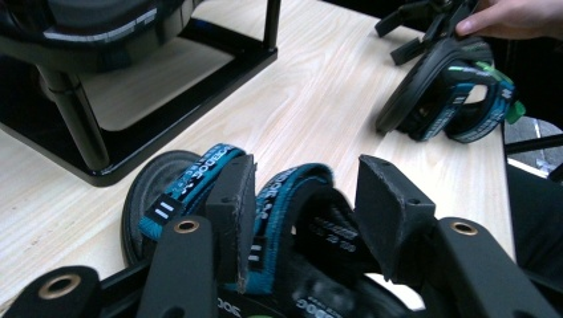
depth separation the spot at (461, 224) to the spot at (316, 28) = 40.0 centimetres
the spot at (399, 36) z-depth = 49.1 centimetres
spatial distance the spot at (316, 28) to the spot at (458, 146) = 29.0 centimetres
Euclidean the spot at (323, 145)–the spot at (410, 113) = 9.9 centimetres
